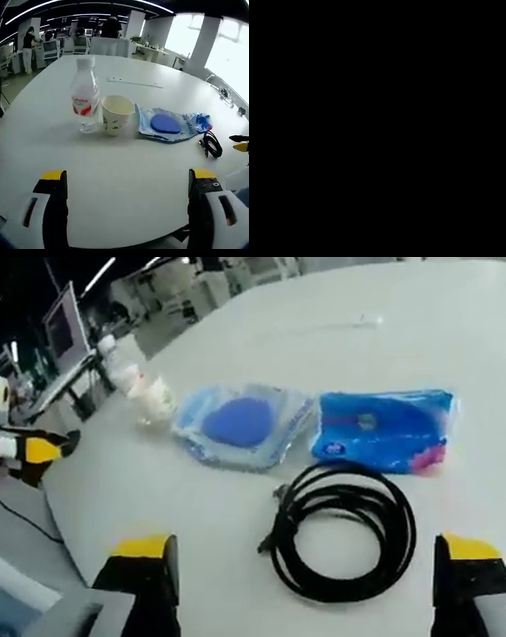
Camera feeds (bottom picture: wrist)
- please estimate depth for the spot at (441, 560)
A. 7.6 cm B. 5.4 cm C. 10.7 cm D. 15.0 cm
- A
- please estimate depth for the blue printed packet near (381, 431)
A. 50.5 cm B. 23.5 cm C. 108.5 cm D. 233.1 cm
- B
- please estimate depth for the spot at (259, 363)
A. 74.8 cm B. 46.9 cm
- B
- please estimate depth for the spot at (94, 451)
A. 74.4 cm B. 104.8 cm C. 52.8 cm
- C
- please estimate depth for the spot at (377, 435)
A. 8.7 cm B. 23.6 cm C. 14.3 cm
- B
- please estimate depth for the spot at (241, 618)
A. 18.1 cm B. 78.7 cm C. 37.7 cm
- A
